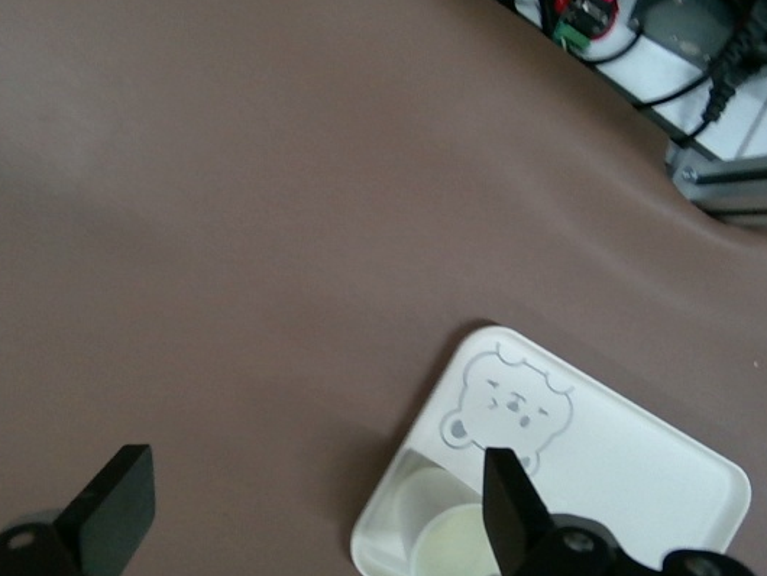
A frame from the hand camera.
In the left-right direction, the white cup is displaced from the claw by 0.07 m to the right.
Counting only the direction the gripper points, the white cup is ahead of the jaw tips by 0.18 m.
